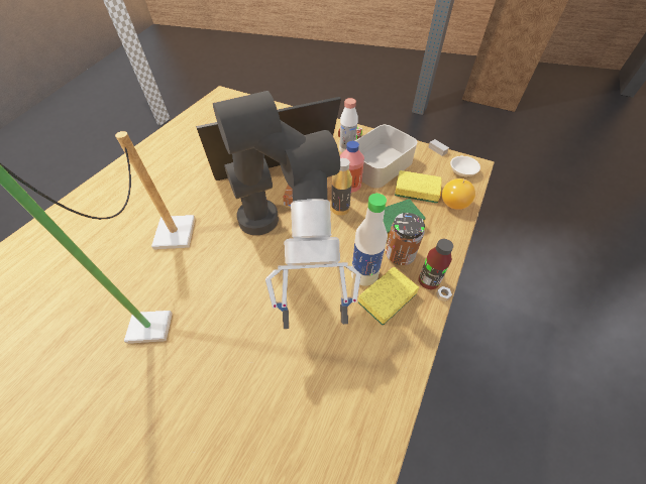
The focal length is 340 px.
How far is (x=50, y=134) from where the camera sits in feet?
7.112

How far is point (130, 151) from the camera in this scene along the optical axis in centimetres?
62.1

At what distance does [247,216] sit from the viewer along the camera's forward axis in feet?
2.611

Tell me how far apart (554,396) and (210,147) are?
1381 mm

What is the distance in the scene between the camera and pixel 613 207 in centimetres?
174.8

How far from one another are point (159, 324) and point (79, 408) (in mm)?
180

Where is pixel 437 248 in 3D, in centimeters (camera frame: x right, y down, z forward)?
(21.7, 1.2, 63.7)

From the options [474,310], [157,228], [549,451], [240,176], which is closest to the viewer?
[240,176]

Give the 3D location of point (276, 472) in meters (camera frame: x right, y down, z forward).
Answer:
(-0.073, 0.358, 0.521)

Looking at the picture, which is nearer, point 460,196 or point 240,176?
point 240,176

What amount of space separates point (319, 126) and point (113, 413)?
0.753 meters

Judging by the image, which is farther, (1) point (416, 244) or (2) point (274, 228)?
(2) point (274, 228)

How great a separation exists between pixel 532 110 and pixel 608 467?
2128 mm

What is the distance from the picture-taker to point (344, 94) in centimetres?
246.6

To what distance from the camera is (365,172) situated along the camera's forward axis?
35.45 inches

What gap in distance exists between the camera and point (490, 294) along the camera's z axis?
1.432 metres

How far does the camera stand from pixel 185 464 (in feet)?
1.733

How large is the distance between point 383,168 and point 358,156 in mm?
77

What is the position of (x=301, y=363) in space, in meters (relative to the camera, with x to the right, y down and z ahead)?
(-0.040, 0.226, 0.625)

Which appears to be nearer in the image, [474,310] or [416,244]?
[416,244]

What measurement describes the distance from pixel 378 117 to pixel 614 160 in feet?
4.671

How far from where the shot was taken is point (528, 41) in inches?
78.74

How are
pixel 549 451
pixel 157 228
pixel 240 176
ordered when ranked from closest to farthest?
1. pixel 240 176
2. pixel 157 228
3. pixel 549 451
